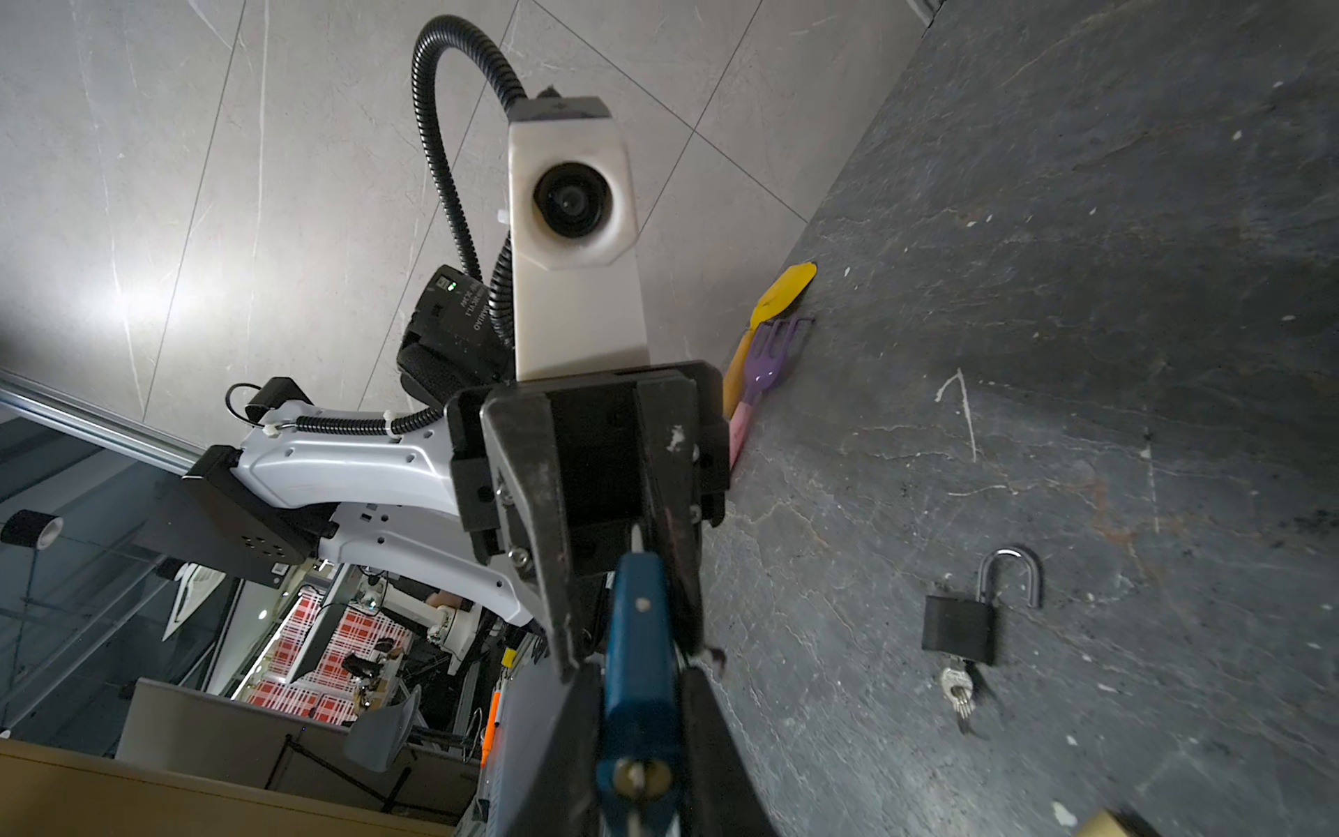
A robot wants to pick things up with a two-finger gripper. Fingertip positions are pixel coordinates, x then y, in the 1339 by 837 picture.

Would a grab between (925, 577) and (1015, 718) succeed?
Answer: Yes

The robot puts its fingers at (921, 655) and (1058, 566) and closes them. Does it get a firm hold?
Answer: Yes

